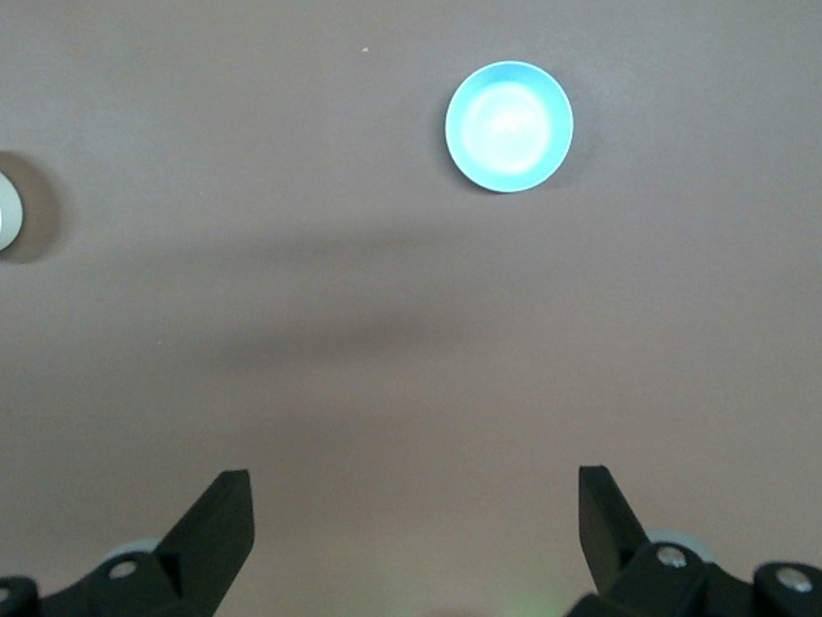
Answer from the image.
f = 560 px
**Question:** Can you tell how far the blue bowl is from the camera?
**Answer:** around 56.1 centimeters

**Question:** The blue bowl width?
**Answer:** around 12.5 centimeters

